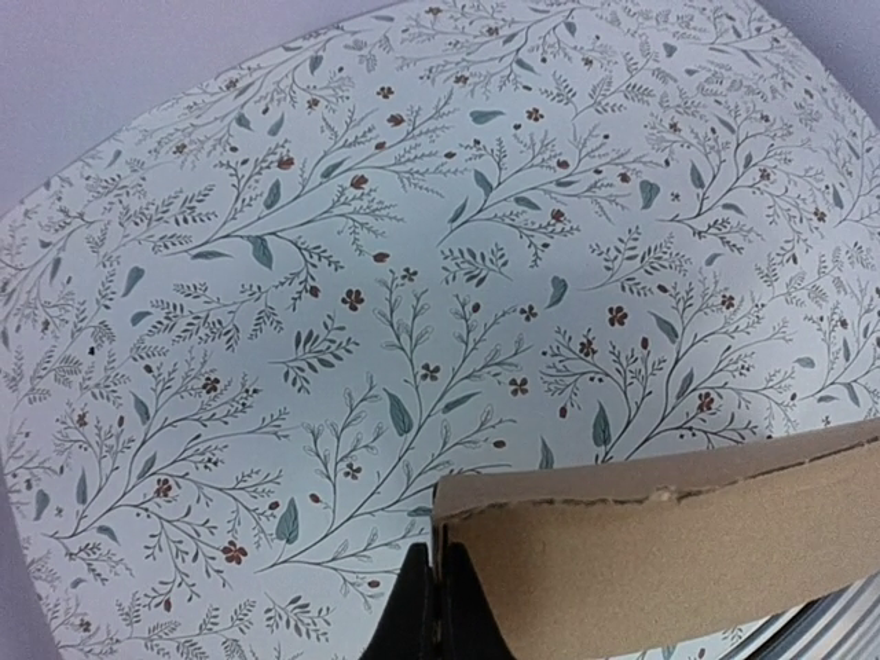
Should you shift left or right to be lined up with the cardboard seen at x=649, y=553?

Right

What's the approach-axis offset to the cardboard seen at x=649, y=553 from the fingertips?

Roughly 0.7 inches

how far up or down should you move the gripper, in its own frame, to line up on the cardboard seen at x=649, y=553?

1.1 inches down

